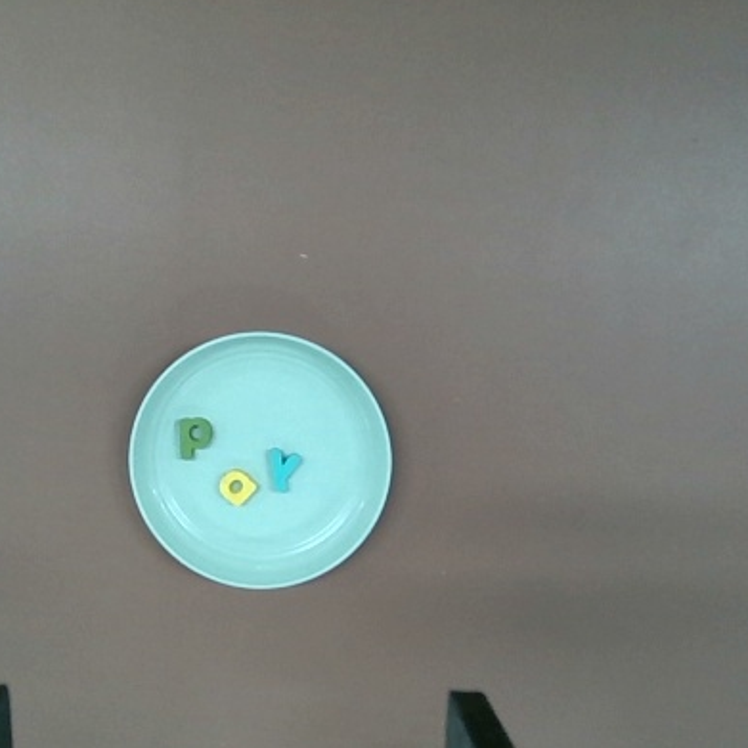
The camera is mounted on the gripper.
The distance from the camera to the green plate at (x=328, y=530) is 0.586 m.
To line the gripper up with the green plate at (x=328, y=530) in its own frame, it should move 0.049 m right and 0.063 m down.
